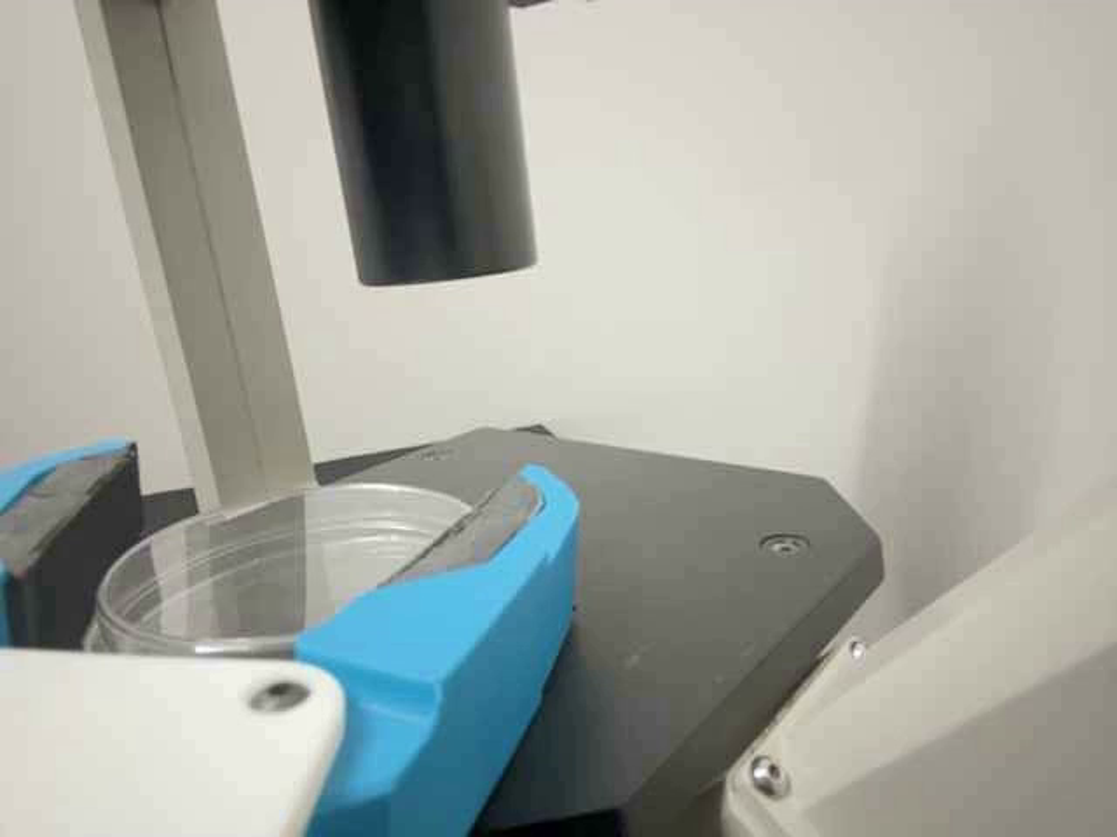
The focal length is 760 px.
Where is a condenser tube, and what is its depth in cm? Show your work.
Pixel: (430, 140)
Edges: (336, 145), (519, 124)
Size in pixels = √((519 - 336)² + (145 - 124)²) = 184 px
Real size ≈ 4.2 cm
Distance = focal length × real size / size in pixels = 760 × 4.2 / 184 = 17.3 cm
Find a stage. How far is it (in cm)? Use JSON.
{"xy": [698, 558], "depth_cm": 16.8}
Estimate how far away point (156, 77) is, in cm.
25.2
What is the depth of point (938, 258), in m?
0.564
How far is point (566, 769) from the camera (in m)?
0.115
